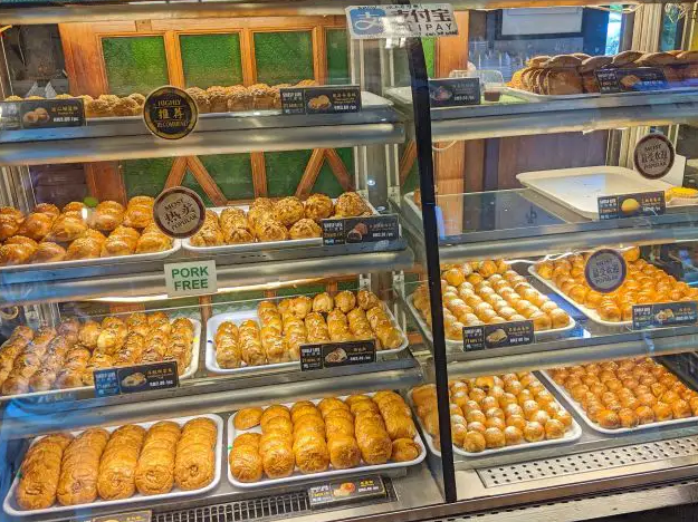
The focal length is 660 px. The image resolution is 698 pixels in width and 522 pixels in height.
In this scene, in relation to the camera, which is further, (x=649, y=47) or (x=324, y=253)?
(x=649, y=47)

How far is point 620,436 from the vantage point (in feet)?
9.15

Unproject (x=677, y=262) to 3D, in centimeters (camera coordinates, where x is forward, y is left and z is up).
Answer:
(324, -163, -1)

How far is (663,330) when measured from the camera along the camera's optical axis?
112 inches

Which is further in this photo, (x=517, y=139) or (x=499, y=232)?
(x=517, y=139)

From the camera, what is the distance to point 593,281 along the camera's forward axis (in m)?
2.89

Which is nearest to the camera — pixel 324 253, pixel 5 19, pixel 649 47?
pixel 5 19

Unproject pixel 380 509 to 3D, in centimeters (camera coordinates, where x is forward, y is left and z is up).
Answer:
(246, -12, -93)

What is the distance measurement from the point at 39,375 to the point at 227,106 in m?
1.25

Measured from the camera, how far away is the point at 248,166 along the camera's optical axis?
3.68 m

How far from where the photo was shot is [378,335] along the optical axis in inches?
110

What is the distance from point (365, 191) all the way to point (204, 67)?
69.2 inches

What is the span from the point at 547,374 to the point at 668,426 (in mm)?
571

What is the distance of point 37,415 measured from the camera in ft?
8.02

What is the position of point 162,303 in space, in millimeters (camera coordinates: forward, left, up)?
(3296, 923, -213)

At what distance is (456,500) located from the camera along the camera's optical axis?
2.47 m

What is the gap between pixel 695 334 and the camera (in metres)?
2.85

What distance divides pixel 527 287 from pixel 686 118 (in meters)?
1.02

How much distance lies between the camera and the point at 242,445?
2.65m

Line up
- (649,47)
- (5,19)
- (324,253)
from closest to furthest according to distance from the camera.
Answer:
(5,19) < (324,253) < (649,47)

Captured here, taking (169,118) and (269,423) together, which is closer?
(169,118)

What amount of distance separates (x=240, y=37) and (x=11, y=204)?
5.50 ft

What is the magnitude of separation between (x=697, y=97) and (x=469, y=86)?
0.94 m
